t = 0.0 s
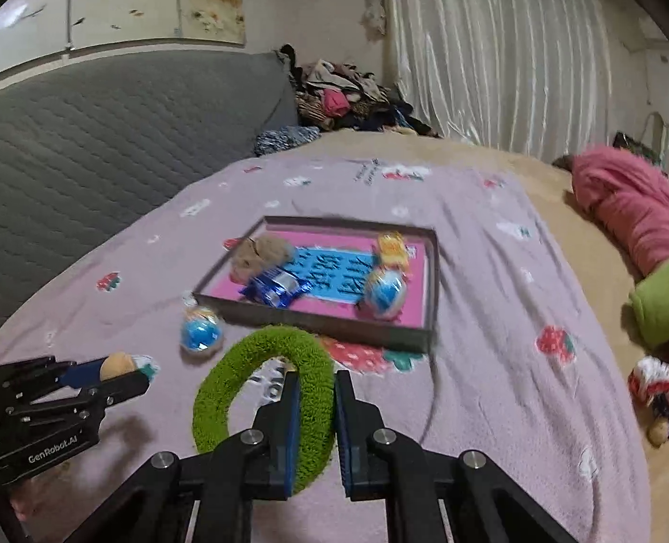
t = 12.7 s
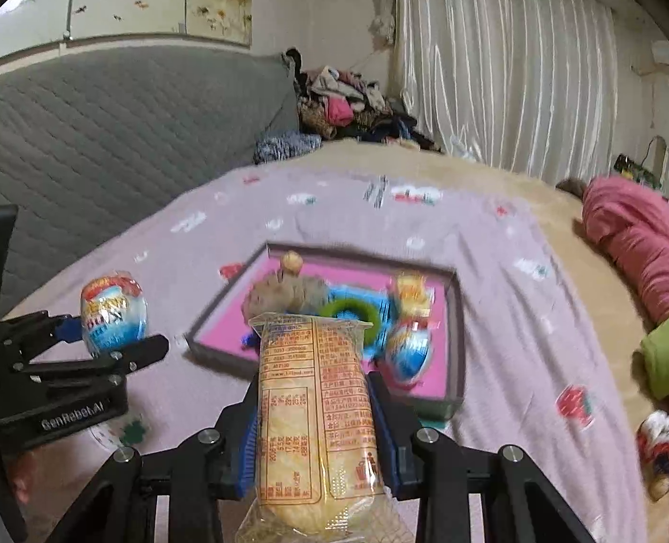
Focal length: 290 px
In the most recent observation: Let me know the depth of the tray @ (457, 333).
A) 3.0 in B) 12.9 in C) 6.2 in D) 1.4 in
B)
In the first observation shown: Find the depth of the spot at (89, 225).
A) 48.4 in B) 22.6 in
B)
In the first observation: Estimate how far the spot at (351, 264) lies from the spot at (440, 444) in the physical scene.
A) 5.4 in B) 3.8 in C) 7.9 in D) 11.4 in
D)
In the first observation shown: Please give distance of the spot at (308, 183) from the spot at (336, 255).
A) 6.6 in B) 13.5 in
B)
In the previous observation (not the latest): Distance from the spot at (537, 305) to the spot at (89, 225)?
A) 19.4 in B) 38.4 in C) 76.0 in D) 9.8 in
B)
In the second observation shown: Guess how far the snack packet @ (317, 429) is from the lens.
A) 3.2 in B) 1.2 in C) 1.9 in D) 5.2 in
A)
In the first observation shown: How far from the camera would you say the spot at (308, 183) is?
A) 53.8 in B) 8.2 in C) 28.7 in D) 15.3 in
C)
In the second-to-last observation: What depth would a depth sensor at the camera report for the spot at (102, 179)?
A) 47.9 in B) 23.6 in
B)
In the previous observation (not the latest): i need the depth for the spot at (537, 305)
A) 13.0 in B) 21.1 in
A)
